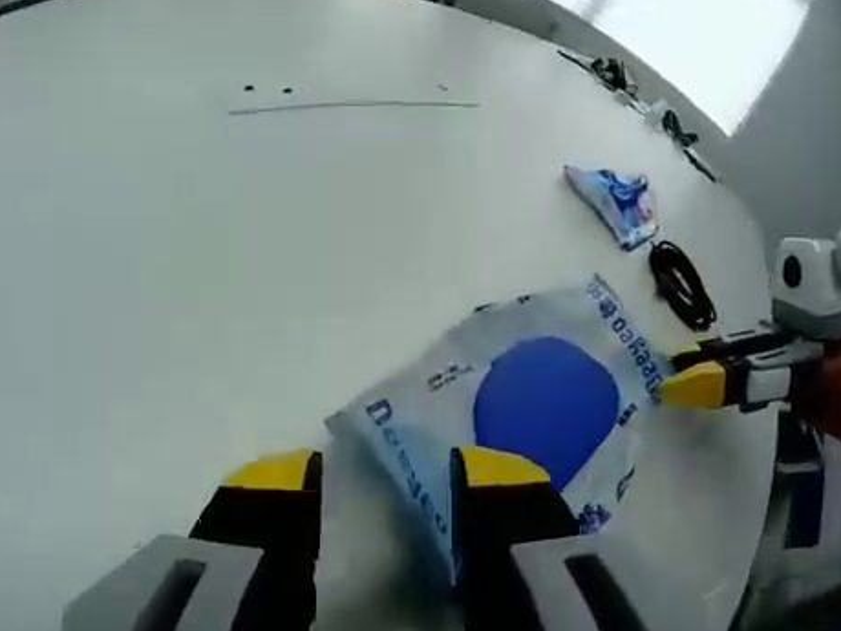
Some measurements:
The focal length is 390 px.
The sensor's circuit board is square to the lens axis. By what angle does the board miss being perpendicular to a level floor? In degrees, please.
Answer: ~50 deg
